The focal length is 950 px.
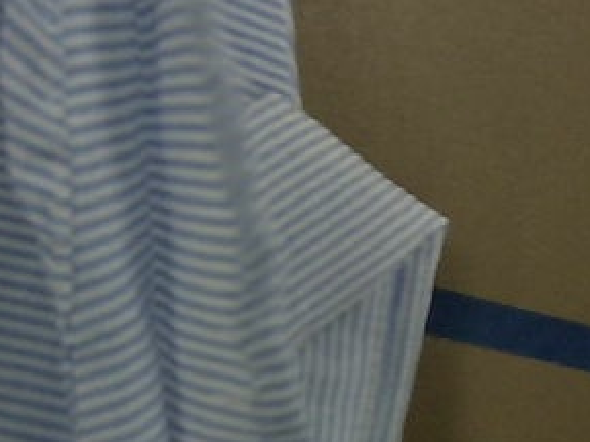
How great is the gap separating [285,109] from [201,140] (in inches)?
0.72

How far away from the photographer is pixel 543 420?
0.633 feet

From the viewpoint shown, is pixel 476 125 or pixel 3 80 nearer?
pixel 3 80

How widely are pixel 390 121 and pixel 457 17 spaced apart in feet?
0.09

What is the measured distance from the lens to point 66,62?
160 millimetres

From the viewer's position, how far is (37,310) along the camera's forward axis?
158 mm

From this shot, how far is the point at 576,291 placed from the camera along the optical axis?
198 mm

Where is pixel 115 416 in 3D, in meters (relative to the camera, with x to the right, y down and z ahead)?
(-0.030, 0.033, 0.158)

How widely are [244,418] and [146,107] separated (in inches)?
2.22

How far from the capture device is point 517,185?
19.5cm

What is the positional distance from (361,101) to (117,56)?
0.156 ft

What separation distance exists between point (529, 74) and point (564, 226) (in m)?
0.03

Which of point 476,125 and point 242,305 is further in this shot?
point 476,125

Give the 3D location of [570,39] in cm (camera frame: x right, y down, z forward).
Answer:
(5.8, -3.8, 20.1)

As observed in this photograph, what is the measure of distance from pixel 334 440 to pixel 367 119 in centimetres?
6.2

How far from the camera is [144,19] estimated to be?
0.17 m

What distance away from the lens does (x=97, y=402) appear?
15.7 cm

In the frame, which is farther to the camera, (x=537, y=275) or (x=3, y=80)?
(x=537, y=275)

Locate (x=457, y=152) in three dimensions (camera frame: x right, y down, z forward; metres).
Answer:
(0.033, -0.014, 0.190)

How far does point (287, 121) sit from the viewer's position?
175 millimetres

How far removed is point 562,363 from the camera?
19.5 centimetres
